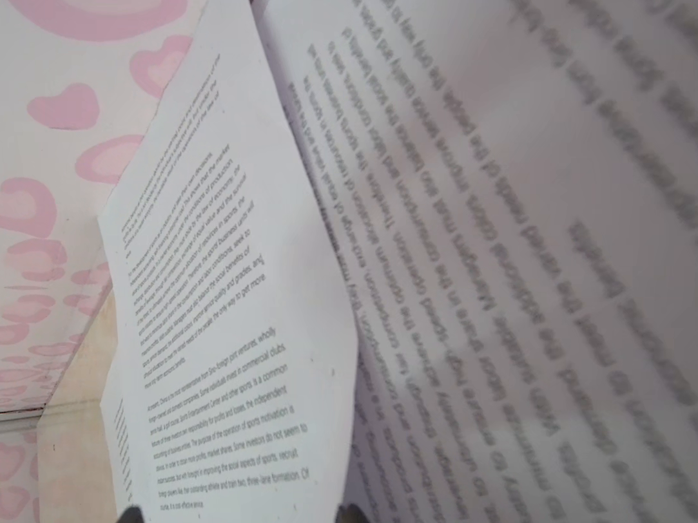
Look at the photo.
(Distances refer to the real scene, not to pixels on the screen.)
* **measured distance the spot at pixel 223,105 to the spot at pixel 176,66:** 5.6 centimetres
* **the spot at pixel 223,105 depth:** 17.6 centimetres
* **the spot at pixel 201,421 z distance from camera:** 18.2 centimetres
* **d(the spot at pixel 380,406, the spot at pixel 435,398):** 1.6 centimetres
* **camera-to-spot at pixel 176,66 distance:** 20.8 centimetres
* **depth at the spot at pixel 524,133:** 9.3 centimetres
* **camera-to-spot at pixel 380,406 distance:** 11.3 centimetres
